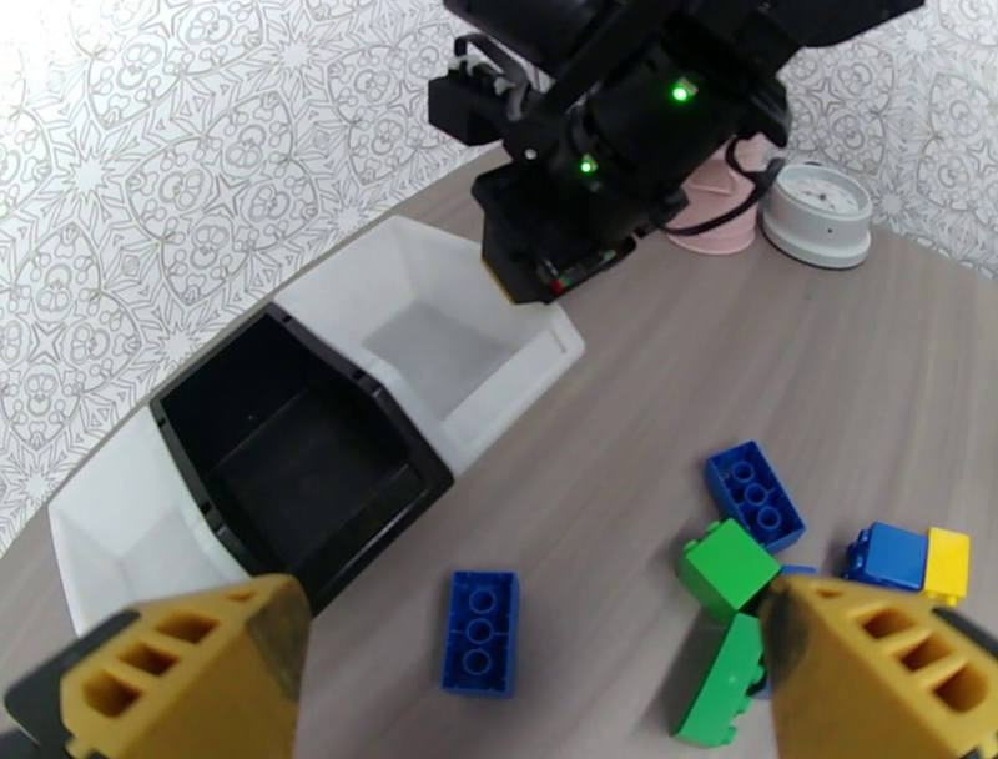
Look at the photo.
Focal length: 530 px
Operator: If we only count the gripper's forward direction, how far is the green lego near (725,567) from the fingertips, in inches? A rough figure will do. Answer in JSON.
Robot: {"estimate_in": 4}
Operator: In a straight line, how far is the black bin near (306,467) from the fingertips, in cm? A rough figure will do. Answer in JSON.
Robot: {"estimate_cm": 28}
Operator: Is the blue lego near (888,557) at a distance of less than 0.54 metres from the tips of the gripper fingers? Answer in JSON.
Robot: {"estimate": true}
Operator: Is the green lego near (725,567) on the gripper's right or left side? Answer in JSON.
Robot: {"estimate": "right"}
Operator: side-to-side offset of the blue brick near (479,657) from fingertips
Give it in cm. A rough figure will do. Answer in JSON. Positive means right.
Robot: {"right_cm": -2}
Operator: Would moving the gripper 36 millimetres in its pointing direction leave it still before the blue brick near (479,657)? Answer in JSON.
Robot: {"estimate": true}
